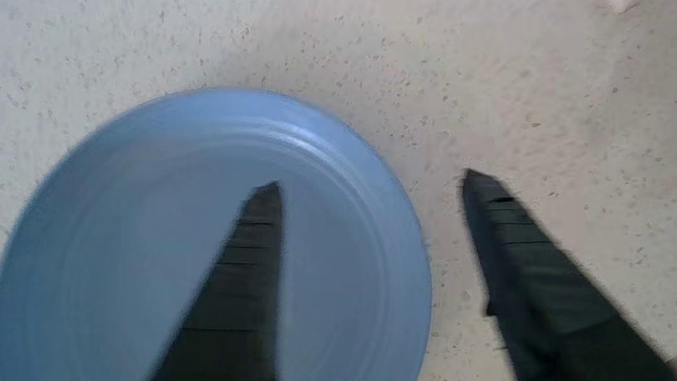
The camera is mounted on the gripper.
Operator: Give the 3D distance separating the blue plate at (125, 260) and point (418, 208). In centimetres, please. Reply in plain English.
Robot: Taking depth into account, the blue plate at (125, 260) and point (418, 208) are 15.7 cm apart.
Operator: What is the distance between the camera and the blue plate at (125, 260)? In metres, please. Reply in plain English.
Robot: Along the camera's viewing axis, the blue plate at (125, 260) is 0.216 m out.
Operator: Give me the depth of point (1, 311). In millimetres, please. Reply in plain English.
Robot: The camera sees point (1, 311) at a depth of 189 mm.
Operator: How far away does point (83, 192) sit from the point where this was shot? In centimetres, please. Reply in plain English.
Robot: From the viewpoint of this photo, point (83, 192) is 21.4 cm away.
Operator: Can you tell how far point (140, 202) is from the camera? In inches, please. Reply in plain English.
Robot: The estimated depth of point (140, 202) from the camera is 8.7 in.
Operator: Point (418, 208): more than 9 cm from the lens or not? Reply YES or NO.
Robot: YES
